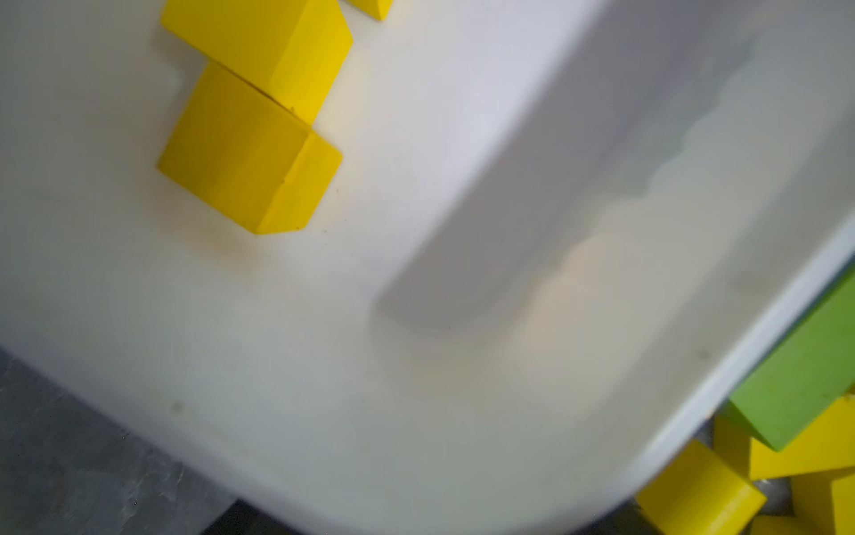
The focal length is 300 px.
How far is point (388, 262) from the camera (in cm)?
10.8
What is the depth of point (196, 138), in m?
0.077
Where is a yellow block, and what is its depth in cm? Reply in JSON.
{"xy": [245, 154], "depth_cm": 7.7}
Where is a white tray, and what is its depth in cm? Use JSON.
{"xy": [535, 208], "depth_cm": 10.6}
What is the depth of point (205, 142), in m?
0.077
